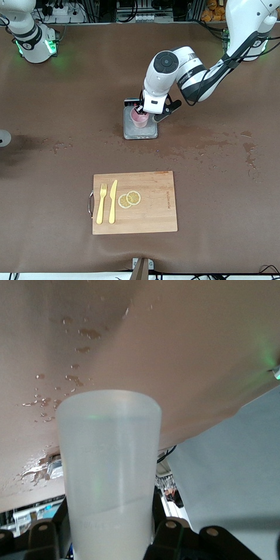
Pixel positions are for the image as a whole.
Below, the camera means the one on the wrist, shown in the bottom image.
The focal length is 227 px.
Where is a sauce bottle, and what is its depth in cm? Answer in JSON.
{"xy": [109, 461], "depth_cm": 12.5}
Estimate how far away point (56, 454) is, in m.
0.63
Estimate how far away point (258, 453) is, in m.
1.41
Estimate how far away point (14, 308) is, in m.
0.18
